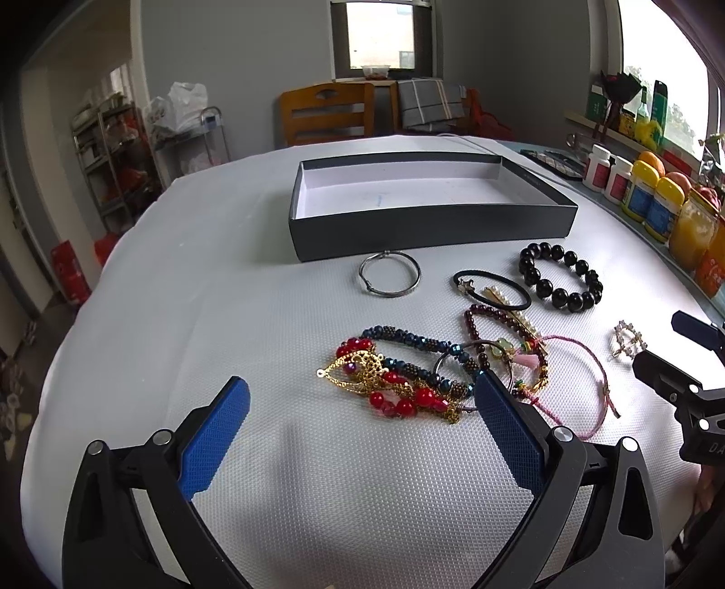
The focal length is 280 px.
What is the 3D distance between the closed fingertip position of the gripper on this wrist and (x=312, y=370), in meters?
0.04

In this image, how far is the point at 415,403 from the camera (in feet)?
0.43

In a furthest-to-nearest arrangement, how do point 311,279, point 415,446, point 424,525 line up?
1. point 311,279
2. point 415,446
3. point 424,525

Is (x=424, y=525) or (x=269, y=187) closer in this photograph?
(x=424, y=525)

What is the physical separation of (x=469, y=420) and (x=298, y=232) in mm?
175

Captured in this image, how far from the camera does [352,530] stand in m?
0.09

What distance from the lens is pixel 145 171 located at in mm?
1686

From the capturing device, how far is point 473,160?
0.34 meters

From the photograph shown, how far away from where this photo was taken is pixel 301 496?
105 mm

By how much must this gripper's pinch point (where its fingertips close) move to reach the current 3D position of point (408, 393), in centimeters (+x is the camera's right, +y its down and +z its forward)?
(2.3, 1.2, 0.3)

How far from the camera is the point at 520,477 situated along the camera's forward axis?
2.42 inches

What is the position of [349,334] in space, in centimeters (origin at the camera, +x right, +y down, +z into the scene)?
(-0.8, 2.2, 17.4)

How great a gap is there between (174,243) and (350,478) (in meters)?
0.32

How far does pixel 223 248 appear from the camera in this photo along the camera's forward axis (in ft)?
0.85

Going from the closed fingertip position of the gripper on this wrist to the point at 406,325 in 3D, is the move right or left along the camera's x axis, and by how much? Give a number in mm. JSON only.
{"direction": "right", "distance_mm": 28}

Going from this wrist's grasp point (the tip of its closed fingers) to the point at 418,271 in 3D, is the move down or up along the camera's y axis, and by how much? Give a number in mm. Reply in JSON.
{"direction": "up", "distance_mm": 56}

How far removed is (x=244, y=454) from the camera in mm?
119

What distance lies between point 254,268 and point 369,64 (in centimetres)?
137.6

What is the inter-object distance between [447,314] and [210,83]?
1.39 m

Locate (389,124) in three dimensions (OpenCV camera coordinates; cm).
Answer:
(11.8, -78.9, 107.6)

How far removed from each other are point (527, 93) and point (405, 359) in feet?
4.55

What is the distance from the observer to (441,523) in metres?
0.09

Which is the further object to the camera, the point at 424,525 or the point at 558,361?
the point at 558,361

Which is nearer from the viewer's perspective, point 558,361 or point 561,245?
point 558,361

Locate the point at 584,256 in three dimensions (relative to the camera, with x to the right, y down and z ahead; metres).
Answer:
(0.236, -0.046, 0.225)

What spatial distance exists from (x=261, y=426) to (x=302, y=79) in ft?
4.47

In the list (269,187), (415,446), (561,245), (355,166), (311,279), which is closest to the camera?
(415,446)
